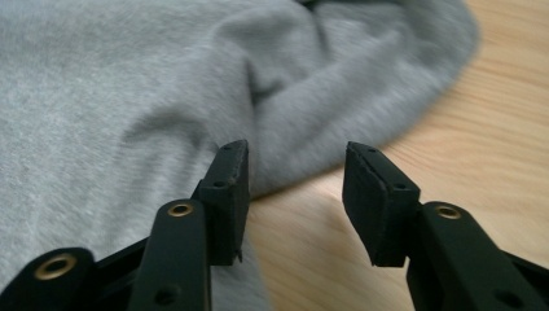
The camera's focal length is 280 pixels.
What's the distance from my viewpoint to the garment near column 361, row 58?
13.0 cm
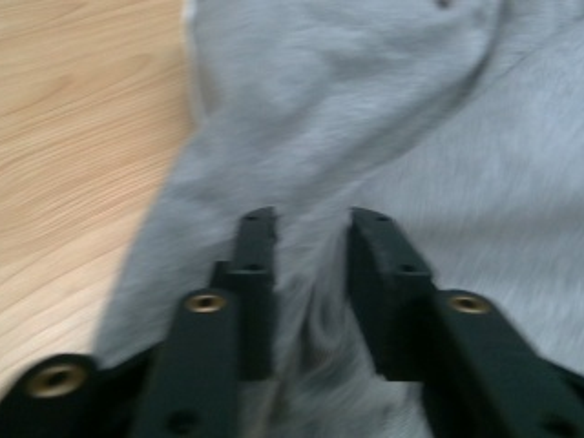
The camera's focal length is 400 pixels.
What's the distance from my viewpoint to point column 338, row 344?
11.5 cm
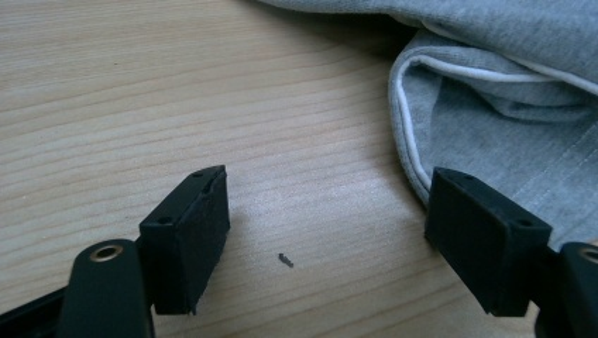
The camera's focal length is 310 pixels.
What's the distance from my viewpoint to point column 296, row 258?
10.1 cm
